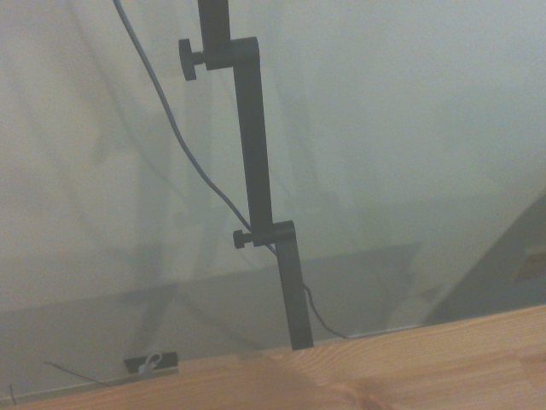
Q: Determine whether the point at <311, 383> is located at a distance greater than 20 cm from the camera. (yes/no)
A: Yes.
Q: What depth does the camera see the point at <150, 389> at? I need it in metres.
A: 0.528 m.
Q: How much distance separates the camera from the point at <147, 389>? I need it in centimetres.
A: 52.9 cm.
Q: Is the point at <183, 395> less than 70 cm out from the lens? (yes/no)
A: Yes.
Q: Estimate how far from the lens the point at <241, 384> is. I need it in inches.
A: 20.9 in.
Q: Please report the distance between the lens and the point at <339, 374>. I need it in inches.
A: 21.1 in.
